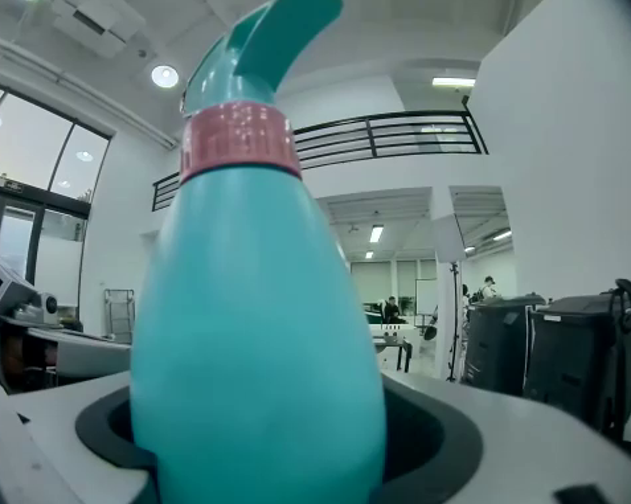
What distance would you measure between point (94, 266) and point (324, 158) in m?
4.278

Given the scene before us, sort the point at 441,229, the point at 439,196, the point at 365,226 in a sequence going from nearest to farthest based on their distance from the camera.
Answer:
the point at 441,229 → the point at 439,196 → the point at 365,226

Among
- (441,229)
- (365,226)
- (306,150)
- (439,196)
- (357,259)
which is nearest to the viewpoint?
(441,229)

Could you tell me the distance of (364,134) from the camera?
2.641 m

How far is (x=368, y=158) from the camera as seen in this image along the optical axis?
7.995 feet

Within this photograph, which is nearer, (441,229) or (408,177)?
(441,229)

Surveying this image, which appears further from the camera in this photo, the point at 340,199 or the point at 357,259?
the point at 357,259

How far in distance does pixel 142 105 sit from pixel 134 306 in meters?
4.422

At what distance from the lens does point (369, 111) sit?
2753 millimetres

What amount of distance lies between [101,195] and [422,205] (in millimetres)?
5697

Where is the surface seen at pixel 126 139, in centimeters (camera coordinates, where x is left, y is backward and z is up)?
(377.8, -273.6, 253.3)

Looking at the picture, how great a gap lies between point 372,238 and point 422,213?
106.0cm

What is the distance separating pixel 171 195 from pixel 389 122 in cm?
404.5

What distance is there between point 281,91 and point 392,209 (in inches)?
112.98

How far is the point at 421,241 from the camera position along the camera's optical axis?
4.981 metres

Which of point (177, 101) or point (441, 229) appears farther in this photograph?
point (177, 101)

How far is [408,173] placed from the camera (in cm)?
226.6

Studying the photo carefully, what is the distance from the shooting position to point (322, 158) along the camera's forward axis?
2.721 metres

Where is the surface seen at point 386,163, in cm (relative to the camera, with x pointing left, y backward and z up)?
(-88.3, -234.8, 106.2)

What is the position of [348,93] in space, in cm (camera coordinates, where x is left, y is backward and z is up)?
(-64.5, -290.0, 258.9)

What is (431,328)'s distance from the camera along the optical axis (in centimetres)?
319.3

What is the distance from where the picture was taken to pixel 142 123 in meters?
2.765

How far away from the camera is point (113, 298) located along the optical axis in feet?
7.805
